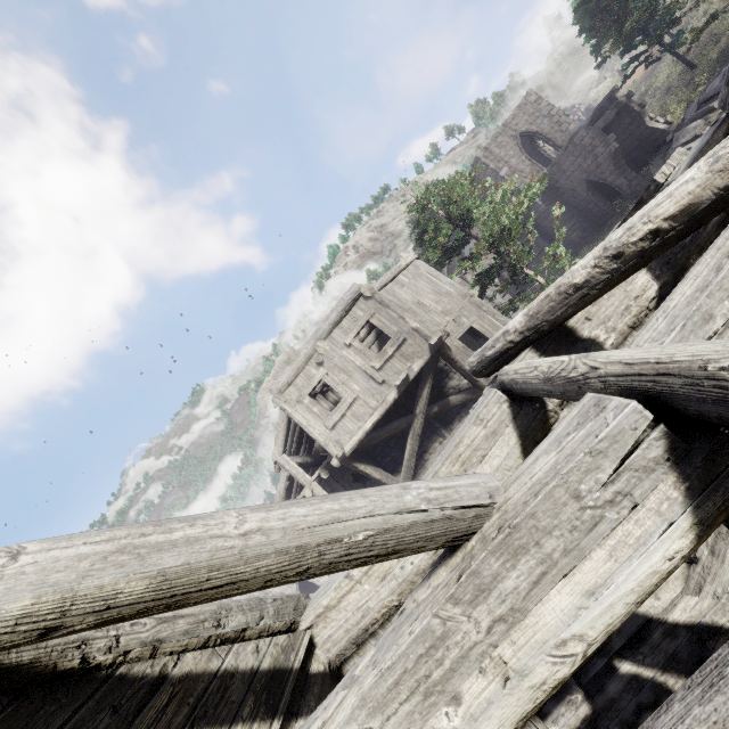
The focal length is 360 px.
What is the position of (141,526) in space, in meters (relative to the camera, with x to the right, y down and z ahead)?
(-1.19, 0.87, 1.95)

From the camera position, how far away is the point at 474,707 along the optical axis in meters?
2.11

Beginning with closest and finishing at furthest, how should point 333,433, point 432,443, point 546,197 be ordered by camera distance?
point 333,433, point 432,443, point 546,197

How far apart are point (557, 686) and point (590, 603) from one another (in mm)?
547

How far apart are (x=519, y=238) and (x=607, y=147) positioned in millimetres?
8602

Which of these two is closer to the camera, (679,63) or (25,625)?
(25,625)

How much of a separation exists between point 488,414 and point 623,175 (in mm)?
22757

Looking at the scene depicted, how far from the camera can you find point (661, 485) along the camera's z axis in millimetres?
2074

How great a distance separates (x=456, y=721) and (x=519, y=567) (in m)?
0.96

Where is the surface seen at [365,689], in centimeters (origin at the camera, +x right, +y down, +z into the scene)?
(0, 199, 223)

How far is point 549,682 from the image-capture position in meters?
2.06

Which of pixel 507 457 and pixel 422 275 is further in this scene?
pixel 422 275

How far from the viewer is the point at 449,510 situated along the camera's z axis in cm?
237

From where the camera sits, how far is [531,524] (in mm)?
2180

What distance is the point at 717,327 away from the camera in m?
2.25

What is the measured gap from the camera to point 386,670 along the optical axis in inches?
87.6

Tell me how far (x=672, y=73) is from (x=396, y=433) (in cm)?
3238

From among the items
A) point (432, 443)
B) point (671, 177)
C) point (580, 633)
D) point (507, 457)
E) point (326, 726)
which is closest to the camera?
point (580, 633)

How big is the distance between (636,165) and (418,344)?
22.7m

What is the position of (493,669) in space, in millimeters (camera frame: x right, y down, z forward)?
(756, 1781, 2131)

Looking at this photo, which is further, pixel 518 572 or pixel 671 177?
pixel 671 177

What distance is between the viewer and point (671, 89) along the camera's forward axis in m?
24.8

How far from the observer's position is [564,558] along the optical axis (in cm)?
214
